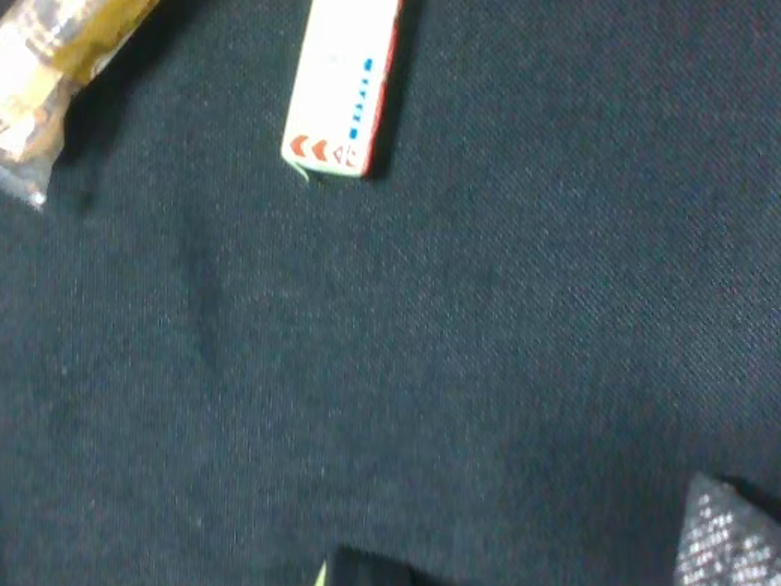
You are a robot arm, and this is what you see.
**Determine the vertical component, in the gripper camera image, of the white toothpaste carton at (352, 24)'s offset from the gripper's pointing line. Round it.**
up 4 cm

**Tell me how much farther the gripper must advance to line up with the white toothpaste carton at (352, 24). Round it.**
approx. 22 cm

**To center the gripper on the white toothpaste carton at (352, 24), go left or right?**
right

